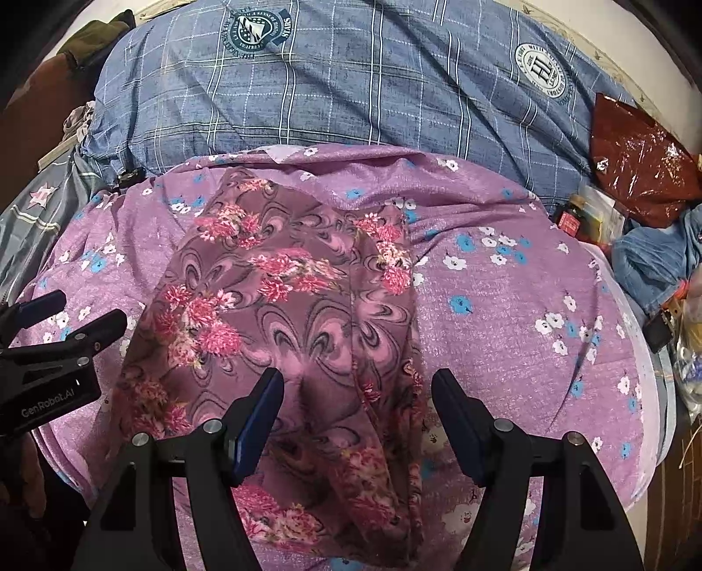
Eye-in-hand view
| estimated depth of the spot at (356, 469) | 4.2 inches. |
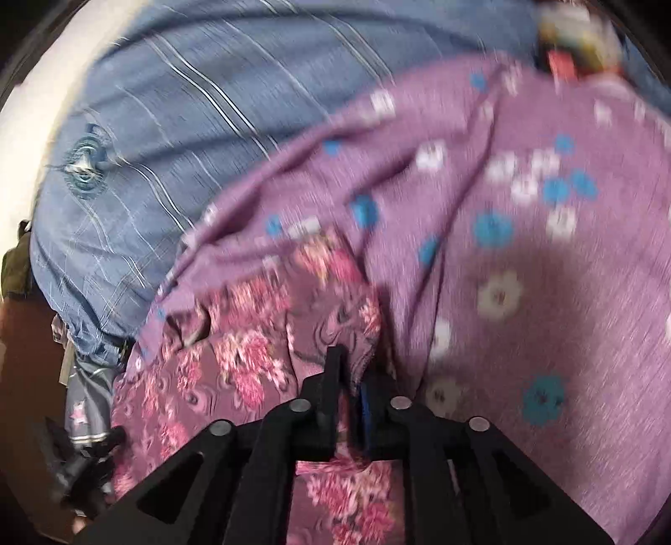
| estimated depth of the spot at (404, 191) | 6.1 inches. |
